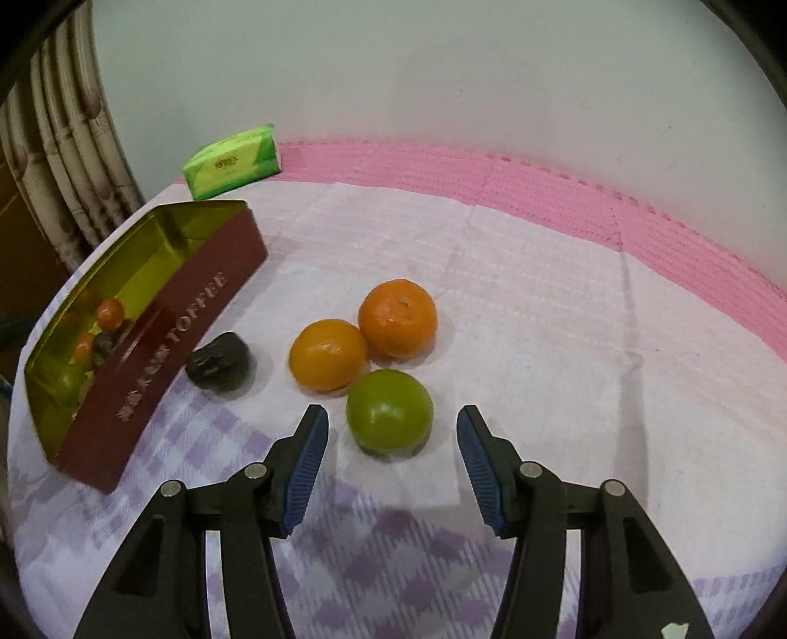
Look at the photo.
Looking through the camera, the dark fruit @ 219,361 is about 14 cm away.
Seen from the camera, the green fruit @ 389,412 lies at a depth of 11 cm.
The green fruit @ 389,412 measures 3 cm across.
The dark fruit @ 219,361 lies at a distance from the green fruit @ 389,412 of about 9 cm.
